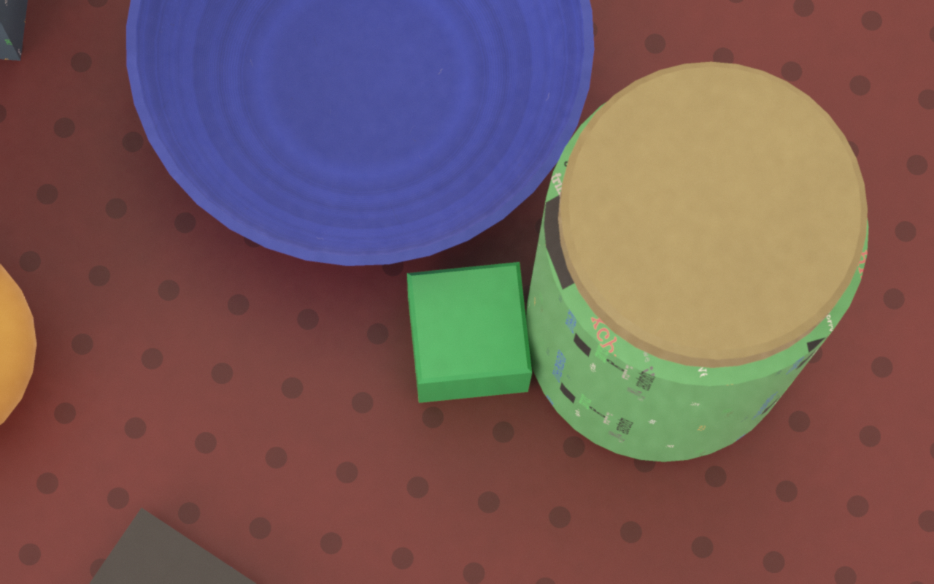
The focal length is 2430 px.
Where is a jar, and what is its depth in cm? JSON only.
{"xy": [692, 258], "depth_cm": 61.5}
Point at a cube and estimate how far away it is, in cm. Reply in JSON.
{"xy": [469, 332], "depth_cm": 73.1}
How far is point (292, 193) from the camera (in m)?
0.766
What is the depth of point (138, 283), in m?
0.768
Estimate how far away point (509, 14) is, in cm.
77.7
